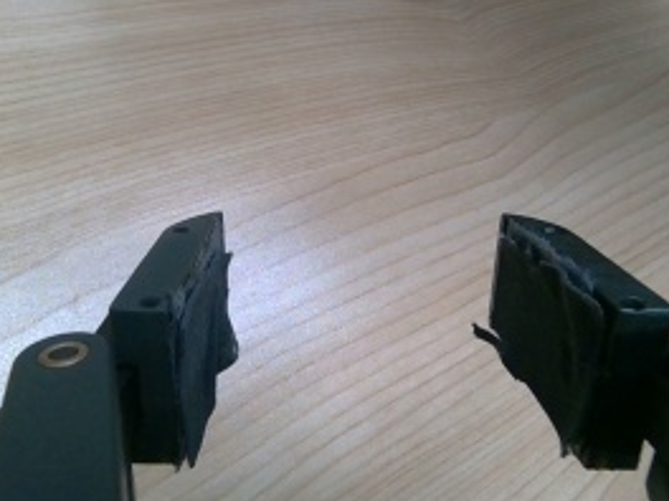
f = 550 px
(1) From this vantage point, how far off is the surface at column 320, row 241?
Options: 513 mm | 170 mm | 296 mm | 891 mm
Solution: 170 mm
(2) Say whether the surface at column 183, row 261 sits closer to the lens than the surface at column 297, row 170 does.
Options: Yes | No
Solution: Yes
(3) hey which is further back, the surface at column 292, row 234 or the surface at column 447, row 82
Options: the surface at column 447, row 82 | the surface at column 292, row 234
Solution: the surface at column 447, row 82
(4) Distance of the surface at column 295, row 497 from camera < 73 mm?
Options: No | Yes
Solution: No
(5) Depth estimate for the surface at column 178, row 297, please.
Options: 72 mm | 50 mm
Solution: 72 mm
